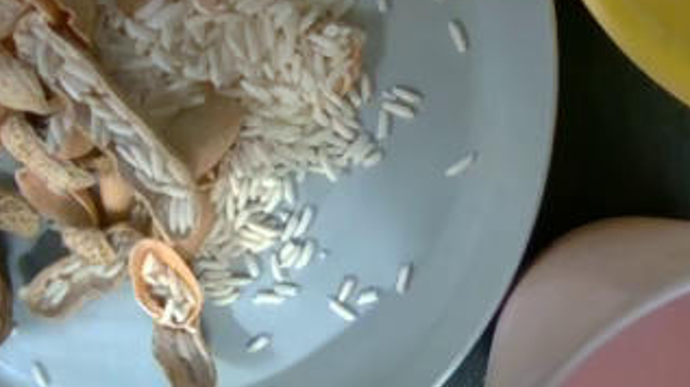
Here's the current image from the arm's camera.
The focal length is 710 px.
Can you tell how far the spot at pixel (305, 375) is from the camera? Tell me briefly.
About 0.162 m.
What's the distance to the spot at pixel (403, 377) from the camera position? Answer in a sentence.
The camera is 0.149 m from the spot at pixel (403, 377).
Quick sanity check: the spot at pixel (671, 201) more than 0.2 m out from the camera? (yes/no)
no
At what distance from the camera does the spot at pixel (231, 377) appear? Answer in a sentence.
I'd estimate 0.164 m.
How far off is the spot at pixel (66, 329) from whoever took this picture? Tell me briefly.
Roughly 0.167 m from the viewpoint.
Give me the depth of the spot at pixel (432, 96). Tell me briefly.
About 0.151 m from the camera.
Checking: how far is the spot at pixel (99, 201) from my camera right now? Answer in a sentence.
The depth is 0.155 m.
